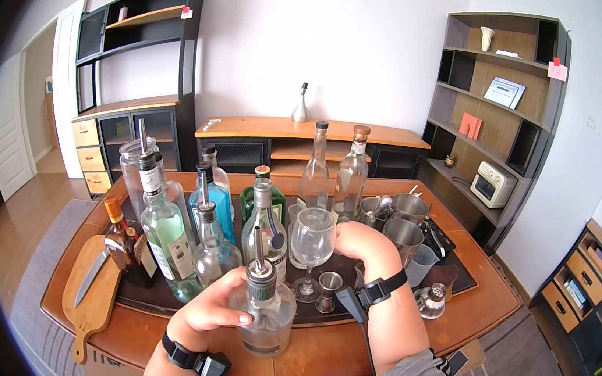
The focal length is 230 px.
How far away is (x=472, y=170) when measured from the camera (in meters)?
1.671

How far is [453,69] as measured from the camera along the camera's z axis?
4.801 feet

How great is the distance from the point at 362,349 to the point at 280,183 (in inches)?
23.86

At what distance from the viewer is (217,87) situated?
1.636 m

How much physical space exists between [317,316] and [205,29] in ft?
6.444

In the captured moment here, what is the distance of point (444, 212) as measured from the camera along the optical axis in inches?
29.20

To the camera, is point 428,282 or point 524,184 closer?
point 428,282

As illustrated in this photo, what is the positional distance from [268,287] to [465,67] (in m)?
2.280

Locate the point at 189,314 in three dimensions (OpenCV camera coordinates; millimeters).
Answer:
(-152, 165, 238)

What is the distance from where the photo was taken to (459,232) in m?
0.639

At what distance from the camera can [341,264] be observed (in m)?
0.528

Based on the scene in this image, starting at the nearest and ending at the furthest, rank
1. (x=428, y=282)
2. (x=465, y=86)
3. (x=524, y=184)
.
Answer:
(x=428, y=282) < (x=524, y=184) < (x=465, y=86)

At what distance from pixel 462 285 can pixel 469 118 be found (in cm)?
167.4

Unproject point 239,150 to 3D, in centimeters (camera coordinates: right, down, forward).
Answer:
(-42.0, -25.1, 148.3)

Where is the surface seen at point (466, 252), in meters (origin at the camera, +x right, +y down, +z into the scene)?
(0.523, 0.214, 0.559)

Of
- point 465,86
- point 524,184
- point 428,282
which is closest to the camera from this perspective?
point 428,282

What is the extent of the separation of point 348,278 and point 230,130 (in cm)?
124.0

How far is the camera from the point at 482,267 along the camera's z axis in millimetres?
500

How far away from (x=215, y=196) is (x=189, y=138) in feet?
4.538

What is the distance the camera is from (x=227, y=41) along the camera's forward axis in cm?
144.3

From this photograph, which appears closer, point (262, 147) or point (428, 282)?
point (428, 282)

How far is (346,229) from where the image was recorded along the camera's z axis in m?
0.380
